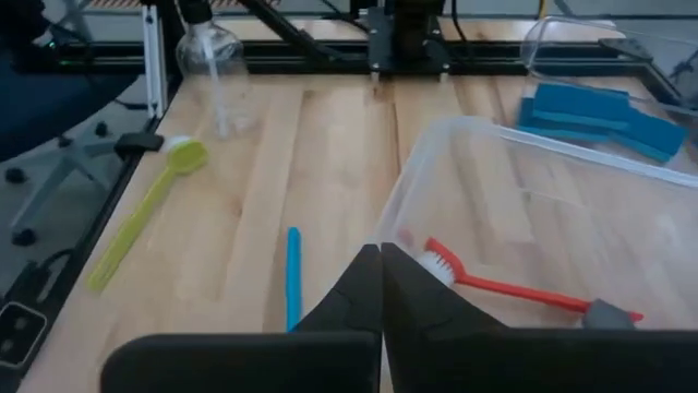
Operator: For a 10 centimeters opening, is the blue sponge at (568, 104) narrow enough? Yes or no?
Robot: yes
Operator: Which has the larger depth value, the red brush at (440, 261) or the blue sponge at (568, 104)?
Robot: blue sponge
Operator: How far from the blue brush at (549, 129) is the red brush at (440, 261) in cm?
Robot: 27.4
